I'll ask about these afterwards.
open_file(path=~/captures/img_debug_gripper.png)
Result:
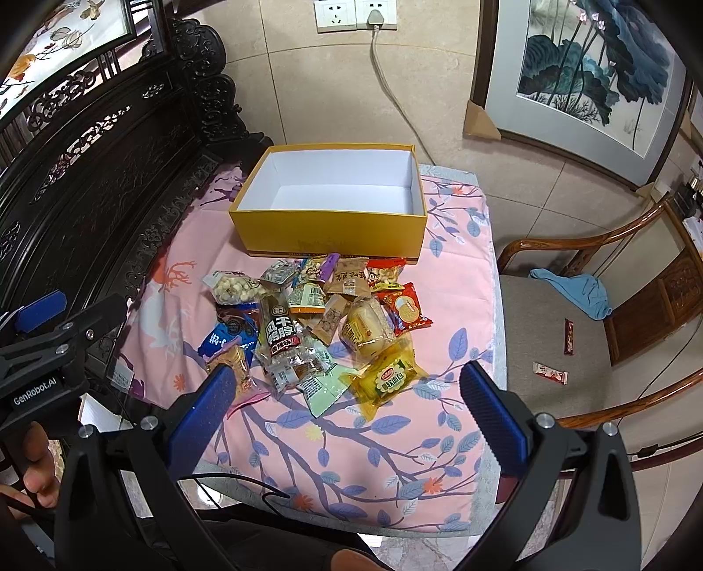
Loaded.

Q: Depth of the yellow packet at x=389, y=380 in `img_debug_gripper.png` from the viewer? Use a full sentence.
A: The camera depth at the yellow packet at x=389, y=380 in `img_debug_gripper.png` is 33.4 centimetres.
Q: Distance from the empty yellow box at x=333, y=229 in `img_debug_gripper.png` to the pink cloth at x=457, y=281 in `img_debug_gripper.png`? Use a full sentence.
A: Going straight from the pink cloth at x=457, y=281 in `img_debug_gripper.png` to the empty yellow box at x=333, y=229 in `img_debug_gripper.png` covers 23.4 centimetres.
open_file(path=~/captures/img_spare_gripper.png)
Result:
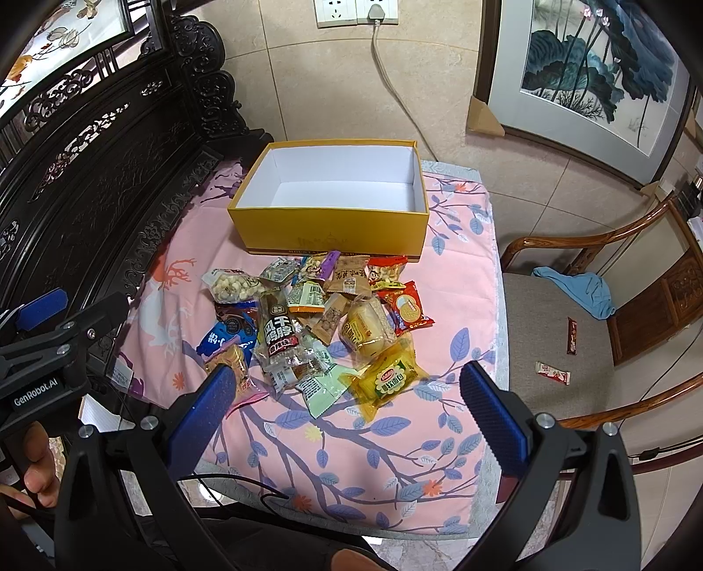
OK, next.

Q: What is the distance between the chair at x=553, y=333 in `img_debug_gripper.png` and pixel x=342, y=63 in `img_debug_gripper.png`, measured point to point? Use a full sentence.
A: The estimated distance from pixel x=342, y=63 in `img_debug_gripper.png` to the chair at x=553, y=333 in `img_debug_gripper.png` is 90.8 centimetres.
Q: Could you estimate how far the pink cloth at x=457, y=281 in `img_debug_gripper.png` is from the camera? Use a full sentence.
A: Relative to the camera, the pink cloth at x=457, y=281 in `img_debug_gripper.png` sits at a depth of 45.6 centimetres.
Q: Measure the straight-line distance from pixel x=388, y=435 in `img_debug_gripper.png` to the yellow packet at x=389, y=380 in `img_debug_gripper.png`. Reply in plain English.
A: Straight-line distance, pixel x=388, y=435 in `img_debug_gripper.png` to the yellow packet at x=389, y=380 in `img_debug_gripper.png`: 8.5 centimetres.
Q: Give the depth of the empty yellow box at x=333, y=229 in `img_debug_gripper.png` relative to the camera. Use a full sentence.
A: The distance between the lens and the empty yellow box at x=333, y=229 in `img_debug_gripper.png` is 42.0 centimetres.
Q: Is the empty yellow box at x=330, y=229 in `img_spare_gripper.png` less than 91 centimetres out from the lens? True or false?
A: True.
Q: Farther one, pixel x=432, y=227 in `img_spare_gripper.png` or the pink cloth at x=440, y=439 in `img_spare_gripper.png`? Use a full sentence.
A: Between pixel x=432, y=227 in `img_spare_gripper.png` and the pink cloth at x=440, y=439 in `img_spare_gripper.png`, the object deeper in the scene is pixel x=432, y=227 in `img_spare_gripper.png`.
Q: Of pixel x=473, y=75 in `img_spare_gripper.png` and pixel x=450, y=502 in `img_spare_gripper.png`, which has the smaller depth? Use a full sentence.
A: Of pixel x=473, y=75 in `img_spare_gripper.png` and pixel x=450, y=502 in `img_spare_gripper.png`, the lower depth value goes to pixel x=450, y=502 in `img_spare_gripper.png`.
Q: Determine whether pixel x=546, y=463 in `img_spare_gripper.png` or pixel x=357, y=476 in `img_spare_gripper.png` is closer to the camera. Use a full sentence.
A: Of pixel x=546, y=463 in `img_spare_gripper.png` and pixel x=357, y=476 in `img_spare_gripper.png`, the lower depth value goes to pixel x=546, y=463 in `img_spare_gripper.png`.
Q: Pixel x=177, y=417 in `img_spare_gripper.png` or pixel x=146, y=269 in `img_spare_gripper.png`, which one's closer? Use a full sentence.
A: Comparing pixel x=146, y=269 in `img_spare_gripper.png` and pixel x=177, y=417 in `img_spare_gripper.png`, the smaller distance from the camera belongs to pixel x=177, y=417 in `img_spare_gripper.png`.
